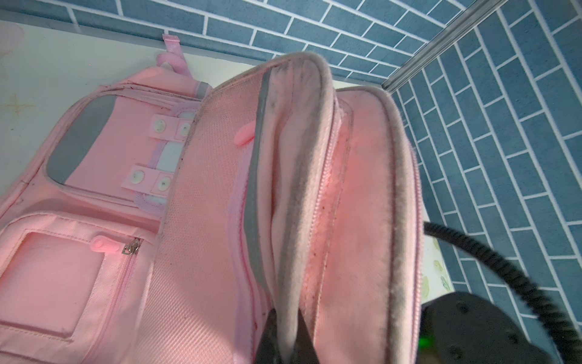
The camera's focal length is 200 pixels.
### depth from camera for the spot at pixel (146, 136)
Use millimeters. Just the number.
237

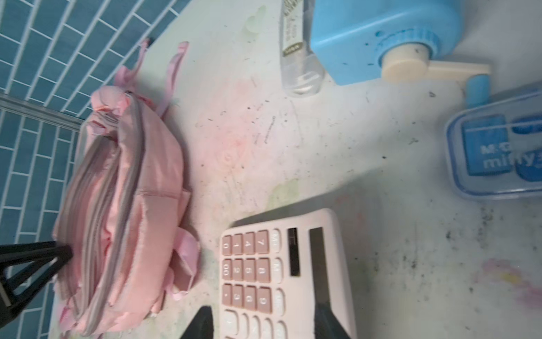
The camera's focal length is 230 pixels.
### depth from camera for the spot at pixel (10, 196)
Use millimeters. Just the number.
608

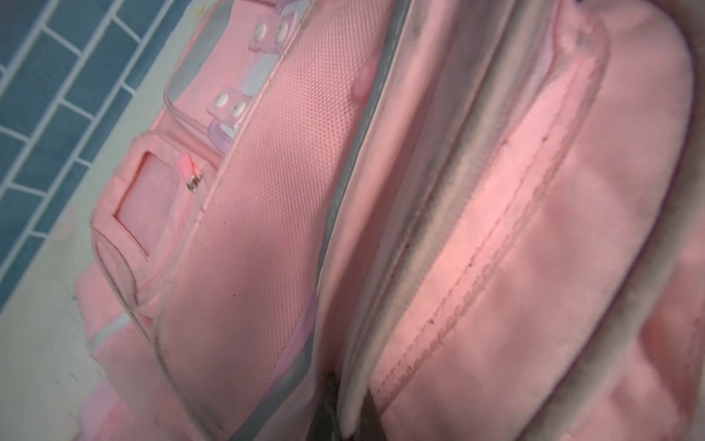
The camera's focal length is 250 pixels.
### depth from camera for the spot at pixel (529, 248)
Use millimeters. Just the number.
70

